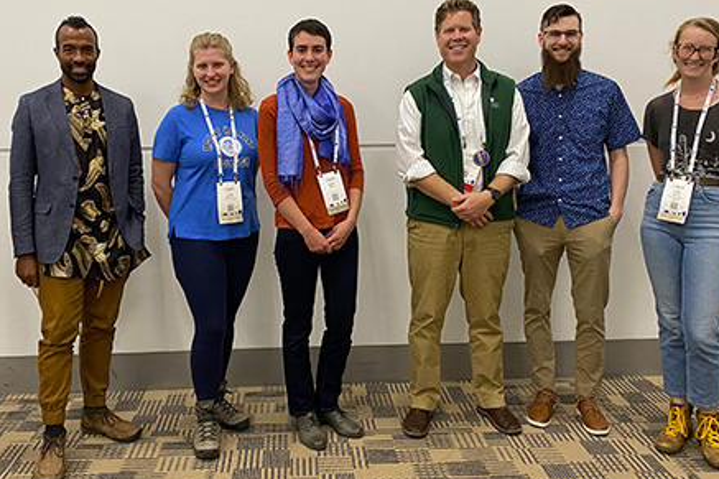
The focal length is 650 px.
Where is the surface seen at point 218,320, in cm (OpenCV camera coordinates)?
(-56, 32, 257)

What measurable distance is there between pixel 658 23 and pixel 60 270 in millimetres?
3076

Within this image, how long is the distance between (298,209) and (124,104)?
816 mm

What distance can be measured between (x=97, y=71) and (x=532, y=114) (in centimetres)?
208

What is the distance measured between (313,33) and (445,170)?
0.76 meters

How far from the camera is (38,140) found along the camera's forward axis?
7.73ft

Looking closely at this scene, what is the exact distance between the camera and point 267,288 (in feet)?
11.0

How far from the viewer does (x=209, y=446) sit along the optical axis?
257 cm

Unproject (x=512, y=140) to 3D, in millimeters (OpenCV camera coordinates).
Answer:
(626, -407, 2737)

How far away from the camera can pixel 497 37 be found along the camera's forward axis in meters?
3.34

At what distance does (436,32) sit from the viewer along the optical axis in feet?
8.97

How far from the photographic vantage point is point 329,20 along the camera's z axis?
322cm

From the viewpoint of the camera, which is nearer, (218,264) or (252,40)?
(218,264)

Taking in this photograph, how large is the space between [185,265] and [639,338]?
8.03 feet

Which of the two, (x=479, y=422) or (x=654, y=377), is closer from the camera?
(x=479, y=422)

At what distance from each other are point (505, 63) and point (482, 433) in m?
1.81

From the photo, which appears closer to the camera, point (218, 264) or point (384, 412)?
point (218, 264)

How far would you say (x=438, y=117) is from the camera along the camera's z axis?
2.69 m

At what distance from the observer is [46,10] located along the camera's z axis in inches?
121

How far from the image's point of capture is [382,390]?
3332 millimetres

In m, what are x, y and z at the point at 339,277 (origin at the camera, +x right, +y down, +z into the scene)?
(-0.08, 0.15, 2.66)
